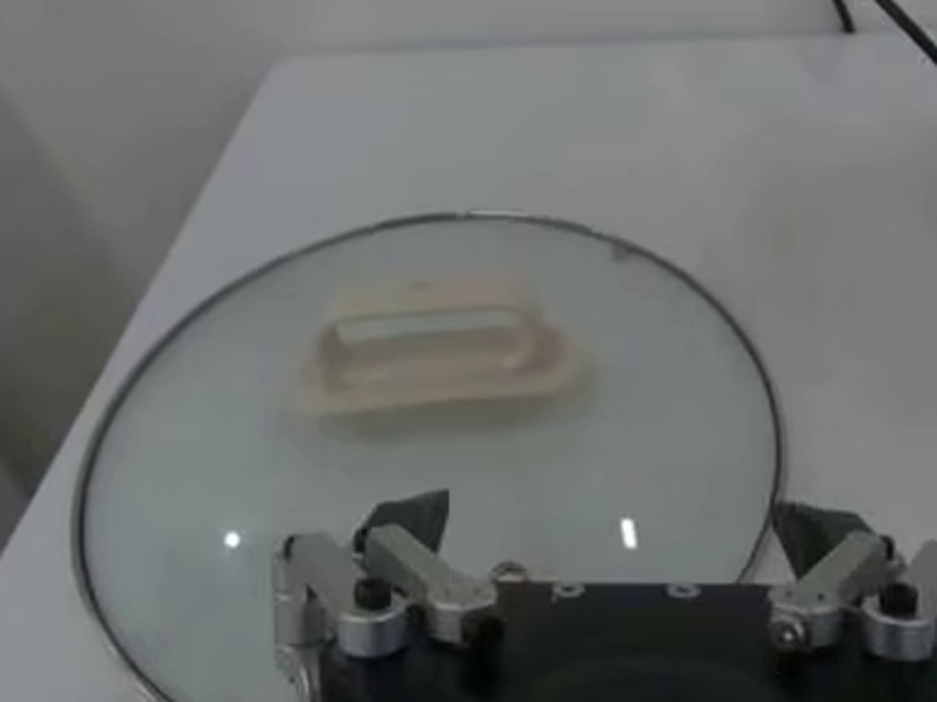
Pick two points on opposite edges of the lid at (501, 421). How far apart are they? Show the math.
Real span ≈ 27.7 cm
Endpoints: (84, 588), (735, 328)
Span in pixels = √((735 − 84)² + (588 − 328)²) = 701 px
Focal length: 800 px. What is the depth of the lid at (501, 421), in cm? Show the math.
Distance = focal length × real span ÷ span in pixels = 800 × 27.7 ÷ 701 = 31.6 cm
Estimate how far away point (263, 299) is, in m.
0.39
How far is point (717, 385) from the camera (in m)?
0.34
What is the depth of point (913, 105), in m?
0.54
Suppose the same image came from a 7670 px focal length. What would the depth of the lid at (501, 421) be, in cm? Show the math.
Distance = focal length × real span ÷ span in pixels = 7670 × 27.7 ÷ 701 = 303.1 cm
